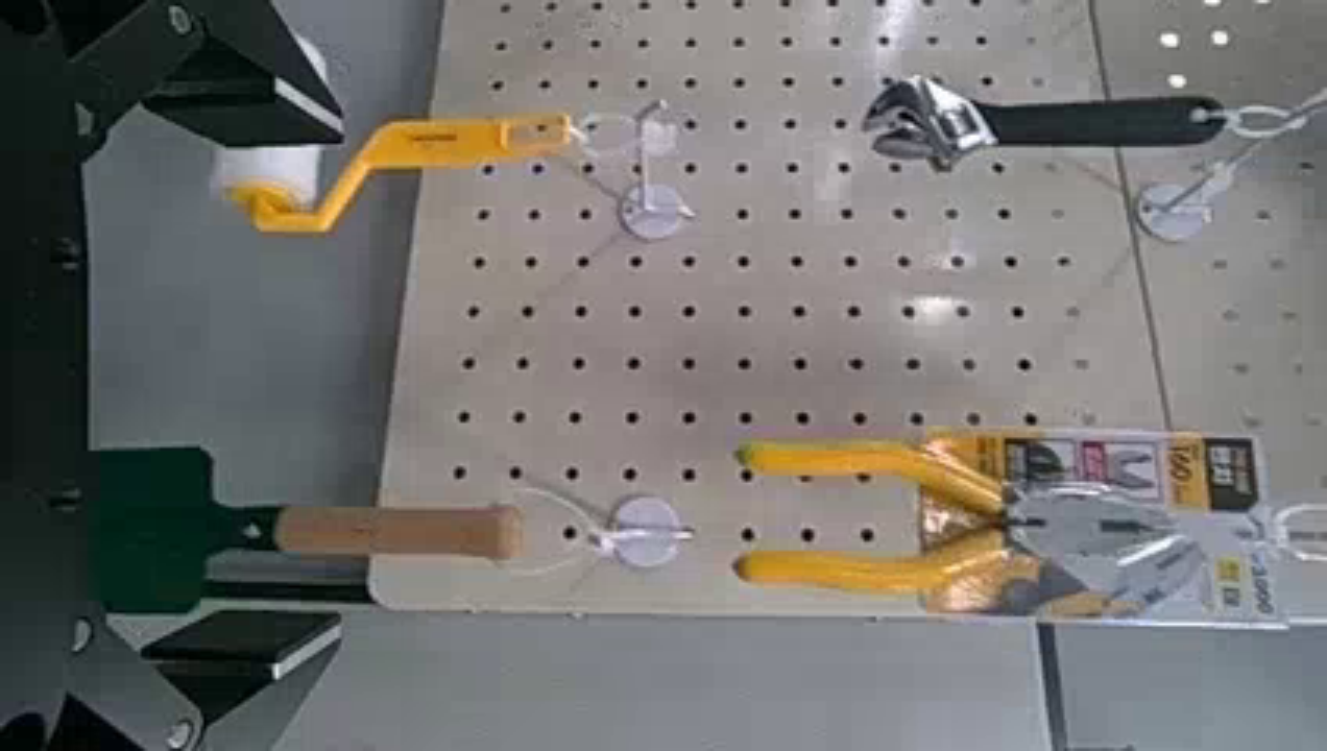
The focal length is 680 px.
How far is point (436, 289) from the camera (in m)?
0.37
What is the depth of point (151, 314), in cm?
40.3
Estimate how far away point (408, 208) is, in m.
0.42
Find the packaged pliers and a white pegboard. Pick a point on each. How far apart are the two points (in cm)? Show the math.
Packaged pliers: at (1065, 524), depth ≈ 24.5 cm
White pegboard: at (881, 298), depth ≈ 36.0 cm
Offset in the image plane ≈ 10.1 cm
Depth offset = 36.0 − 24.5 = 11.5 cm
Distance = √(offset in the image plane² + depth offset²) = √(10.1² + 11.5²) = 15.3 cm
